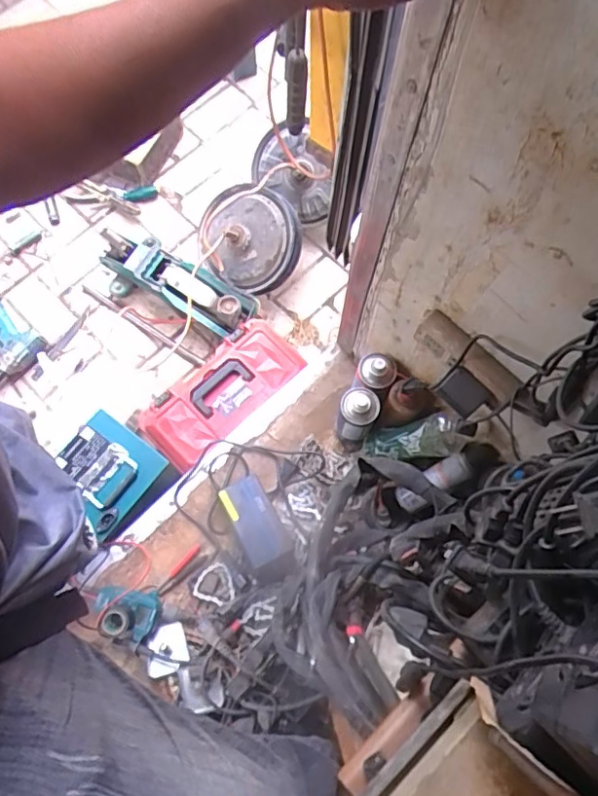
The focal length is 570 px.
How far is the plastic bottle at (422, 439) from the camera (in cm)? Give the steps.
Endpoints: (360, 452), (455, 427)
True size: about 16.3 cm
Size in pixels = sqrt((455 - 360)^2 + (452 - 427)^2) = 98 px
Depth = focal length * true size / size in pixels = 570 * 16.3 / 98 = 94.8 cm
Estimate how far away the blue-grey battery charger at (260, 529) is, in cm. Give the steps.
Endpoints: (239, 478), (285, 571)
True size: about 18.0 cm
Size in pixels = sqrt((285 - 239)^2 + (571 - 478)^2) = 104 px
Depth = focal length * true size / size in pixels = 570 * 18.0 / 104 = 98.7 cm
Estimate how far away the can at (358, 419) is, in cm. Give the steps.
Endpoints: (371, 390), (341, 446)
True size: about 11.0 cm
Size in pixels = sqrt((371 - 341)^2 + (446 - 390)^2) = 64 px
Depth = focal length * true size / size in pixels = 570 * 11.0 / 64 = 98.0 cm
